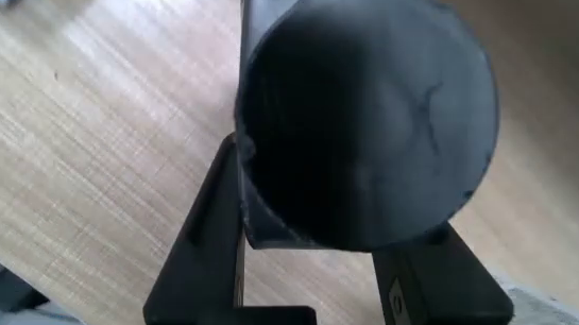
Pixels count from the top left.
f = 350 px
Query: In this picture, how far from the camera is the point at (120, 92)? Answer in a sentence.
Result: In camera coordinates, the point at (120, 92) has a depth of 7.7 in.
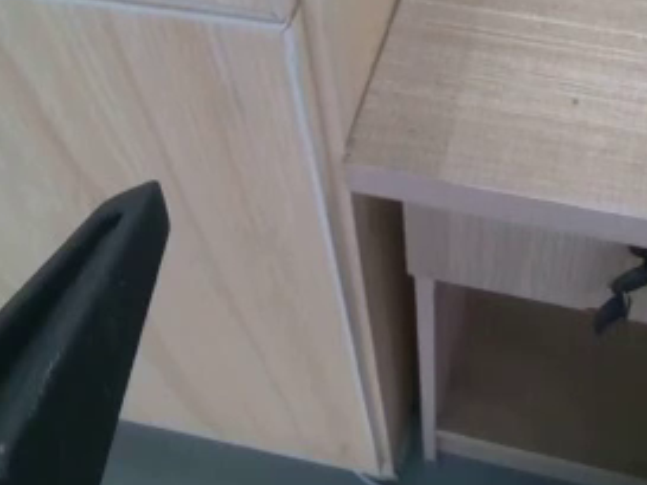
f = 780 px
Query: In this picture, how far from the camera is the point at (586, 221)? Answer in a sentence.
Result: In camera coordinates, the point at (586, 221) has a depth of 15.4 in.
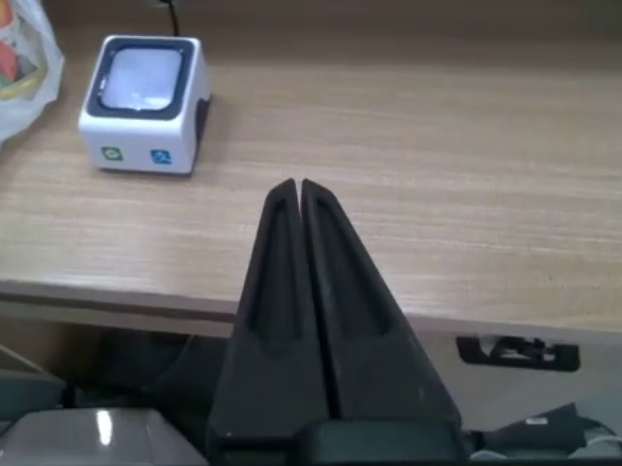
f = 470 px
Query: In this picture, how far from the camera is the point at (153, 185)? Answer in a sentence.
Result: In camera coordinates, the point at (153, 185) has a depth of 16.3 in.
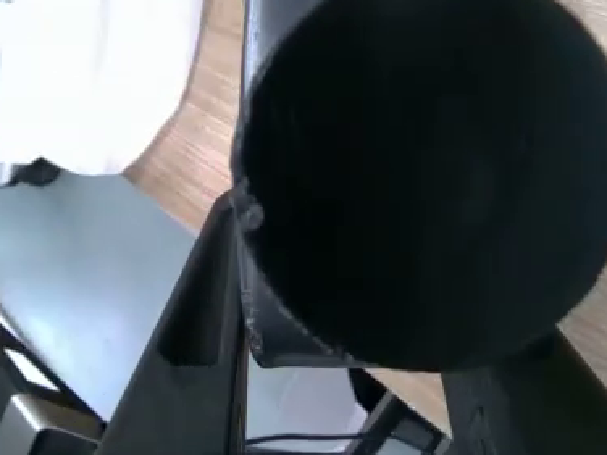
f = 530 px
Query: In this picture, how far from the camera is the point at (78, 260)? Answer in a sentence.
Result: In camera coordinates, the point at (78, 260) has a depth of 69.1 in.
